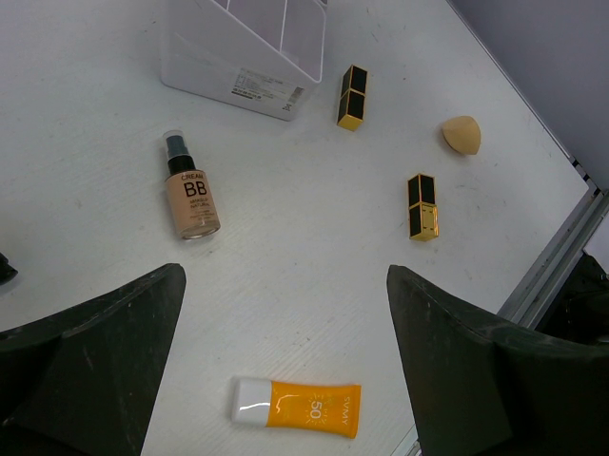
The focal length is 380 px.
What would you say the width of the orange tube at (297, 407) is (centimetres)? About 3 centimetres.
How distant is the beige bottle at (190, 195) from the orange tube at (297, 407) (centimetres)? About 20 centimetres.
